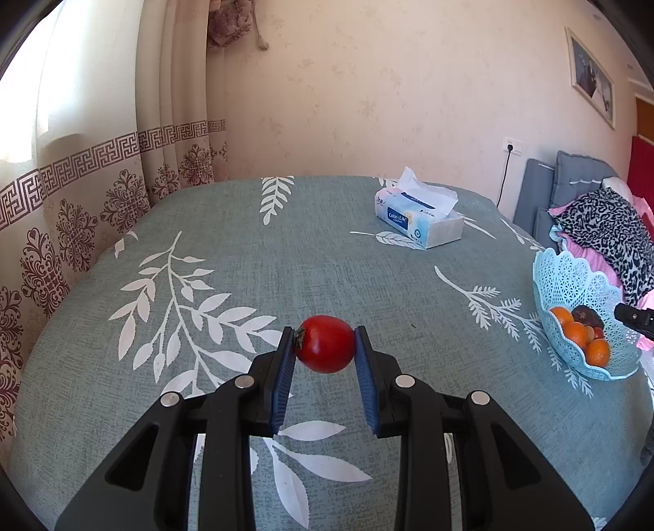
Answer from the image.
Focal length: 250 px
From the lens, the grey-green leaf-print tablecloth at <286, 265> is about 291 mm away.
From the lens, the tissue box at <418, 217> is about 324 mm away.
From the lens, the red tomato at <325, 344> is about 105 mm away.
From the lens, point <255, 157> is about 1006 mm away.
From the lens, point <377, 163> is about 1076 mm away.
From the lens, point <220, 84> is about 751 mm away.
